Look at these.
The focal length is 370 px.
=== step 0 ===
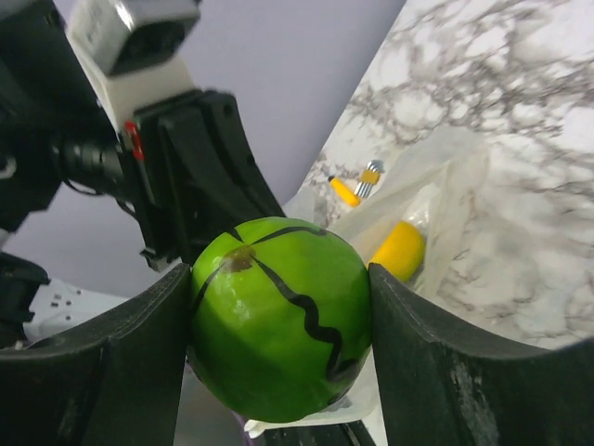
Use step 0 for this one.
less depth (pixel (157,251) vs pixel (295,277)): pixel (295,277)
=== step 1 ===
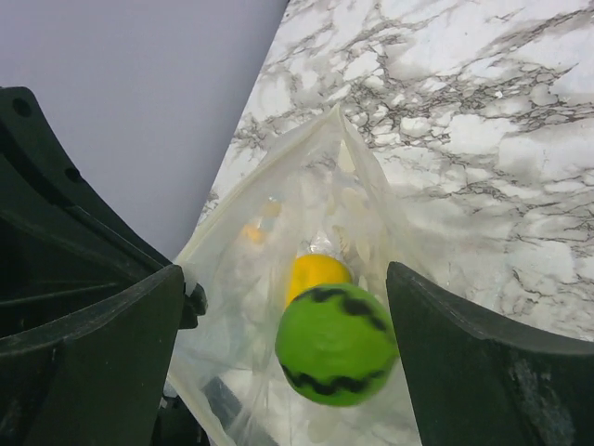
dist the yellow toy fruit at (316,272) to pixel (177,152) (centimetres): 44.0
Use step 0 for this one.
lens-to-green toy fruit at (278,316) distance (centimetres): 11.1
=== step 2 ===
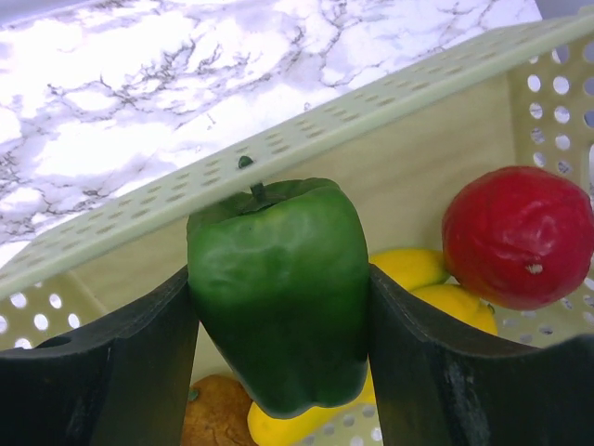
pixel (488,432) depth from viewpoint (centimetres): 5.6
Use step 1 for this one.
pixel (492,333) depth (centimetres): 7.7
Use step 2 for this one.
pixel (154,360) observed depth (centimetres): 9.1
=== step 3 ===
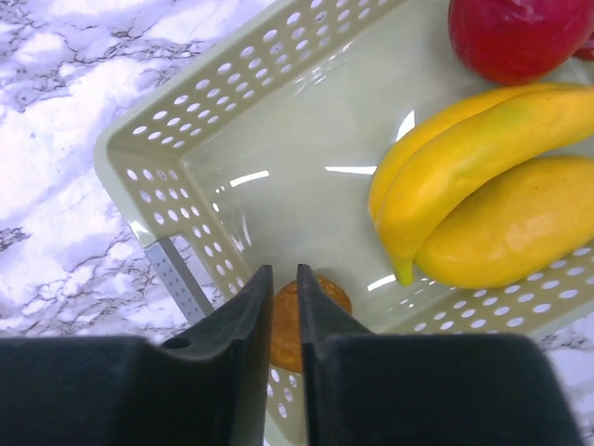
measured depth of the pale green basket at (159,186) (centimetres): 22.8
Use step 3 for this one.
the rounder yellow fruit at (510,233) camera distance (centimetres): 20.2
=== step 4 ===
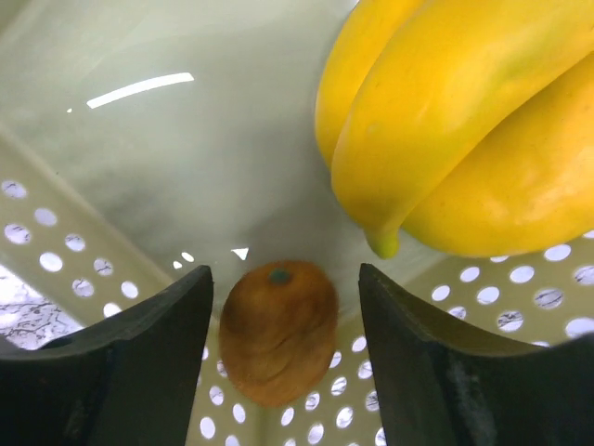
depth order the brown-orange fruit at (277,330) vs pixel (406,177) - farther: brown-orange fruit at (277,330)
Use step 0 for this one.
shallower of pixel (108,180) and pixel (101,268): pixel (108,180)
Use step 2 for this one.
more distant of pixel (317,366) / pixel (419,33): pixel (419,33)
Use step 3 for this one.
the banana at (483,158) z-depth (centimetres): 18.6
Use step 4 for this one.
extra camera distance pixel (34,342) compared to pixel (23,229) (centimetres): 4.6
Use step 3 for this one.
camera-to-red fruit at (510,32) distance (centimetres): 18.1
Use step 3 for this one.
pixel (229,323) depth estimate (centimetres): 8.6
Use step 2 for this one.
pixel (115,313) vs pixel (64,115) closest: pixel (115,313)
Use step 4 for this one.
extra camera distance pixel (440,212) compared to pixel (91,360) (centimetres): 5.8
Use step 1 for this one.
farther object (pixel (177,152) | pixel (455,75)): pixel (177,152)
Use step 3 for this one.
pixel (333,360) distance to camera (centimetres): 3.5
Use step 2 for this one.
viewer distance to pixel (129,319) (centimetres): 9.0
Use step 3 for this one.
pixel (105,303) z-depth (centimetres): 29.7
